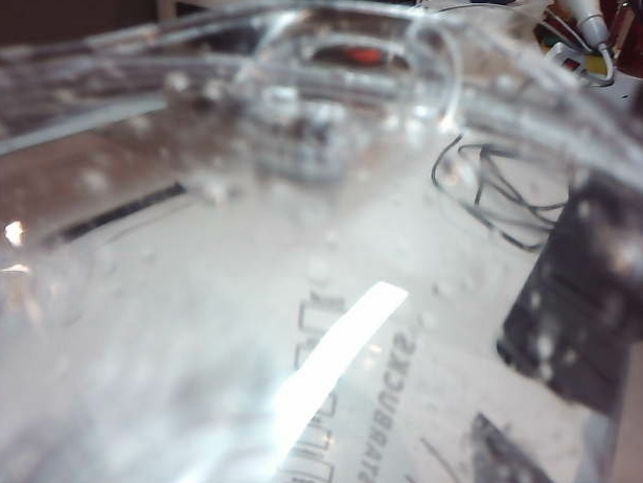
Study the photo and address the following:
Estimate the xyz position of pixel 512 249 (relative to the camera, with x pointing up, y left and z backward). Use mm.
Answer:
(-5, -124, -305)

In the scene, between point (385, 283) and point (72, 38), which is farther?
point (72, 38)

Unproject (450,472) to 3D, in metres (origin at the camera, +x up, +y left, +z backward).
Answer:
(-0.086, -0.048, -0.177)

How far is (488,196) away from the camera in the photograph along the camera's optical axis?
36.4 centimetres

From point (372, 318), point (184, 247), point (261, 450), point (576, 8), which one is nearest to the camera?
point (261, 450)

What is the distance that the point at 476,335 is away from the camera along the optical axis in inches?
9.38

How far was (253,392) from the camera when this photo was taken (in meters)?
0.203

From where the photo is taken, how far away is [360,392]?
0.676ft

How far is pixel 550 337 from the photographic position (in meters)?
0.235

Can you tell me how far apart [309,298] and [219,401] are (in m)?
0.076

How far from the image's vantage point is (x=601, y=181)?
38.6cm

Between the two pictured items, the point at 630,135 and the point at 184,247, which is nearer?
the point at 184,247

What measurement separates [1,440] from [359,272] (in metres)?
0.181

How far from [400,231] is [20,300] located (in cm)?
22.0

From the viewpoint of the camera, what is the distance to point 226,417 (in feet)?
0.630

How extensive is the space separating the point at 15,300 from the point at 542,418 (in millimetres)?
252

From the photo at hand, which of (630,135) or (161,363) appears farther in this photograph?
(630,135)

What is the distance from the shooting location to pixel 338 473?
0.175 metres

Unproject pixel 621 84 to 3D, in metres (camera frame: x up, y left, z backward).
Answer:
(0.222, -0.423, -0.665)

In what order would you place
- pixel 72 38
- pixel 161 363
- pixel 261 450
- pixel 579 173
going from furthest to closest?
pixel 579 173
pixel 72 38
pixel 161 363
pixel 261 450

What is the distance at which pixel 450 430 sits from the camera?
19.2cm

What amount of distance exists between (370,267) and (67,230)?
0.186 metres

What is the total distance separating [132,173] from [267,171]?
10.1cm
